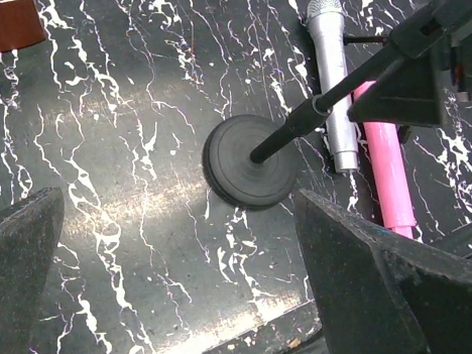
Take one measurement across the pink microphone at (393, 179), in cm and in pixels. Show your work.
True size ~ 3.4 cm
Edges: (375, 183), (405, 177)
Size in the image = sqrt((405 - 375)**2 + (183 - 177)**2) = 31 px
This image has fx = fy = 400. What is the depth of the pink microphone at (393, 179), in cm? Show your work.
Distance from the camera = focal length * true size / size in the image = 400 * 3.4 / 31 = 43.9 cm
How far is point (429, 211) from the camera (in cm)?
48.4
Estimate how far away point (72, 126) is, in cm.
41.4
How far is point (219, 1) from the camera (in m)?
0.516
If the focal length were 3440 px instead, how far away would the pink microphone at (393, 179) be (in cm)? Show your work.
Distance from the camera = focal length * true size / size in the image = 3440 * 3.4 / 31 = 377.3 cm
